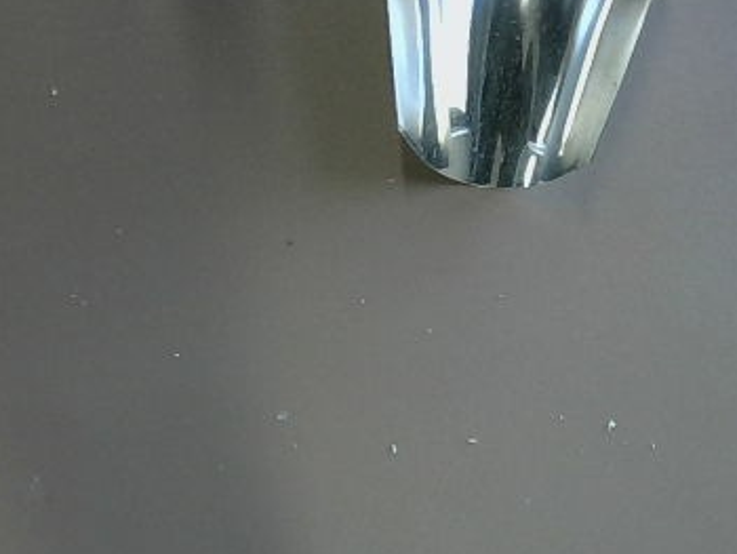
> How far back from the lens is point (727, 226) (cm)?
34.7
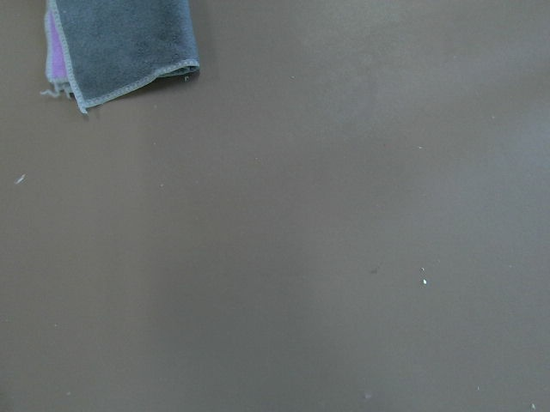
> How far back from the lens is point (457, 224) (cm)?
30.0
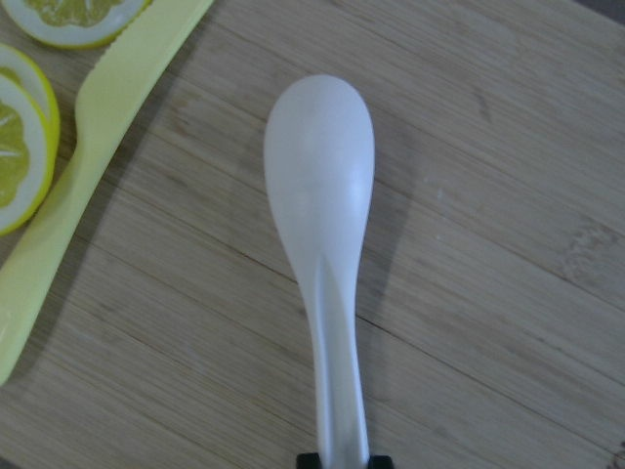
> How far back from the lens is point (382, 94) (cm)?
16.6
